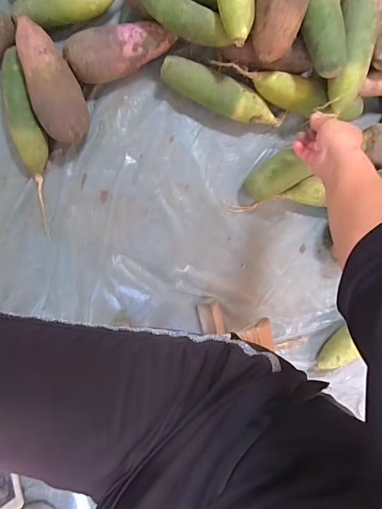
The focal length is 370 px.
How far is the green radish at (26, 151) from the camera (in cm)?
59.8
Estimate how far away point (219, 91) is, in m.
0.593
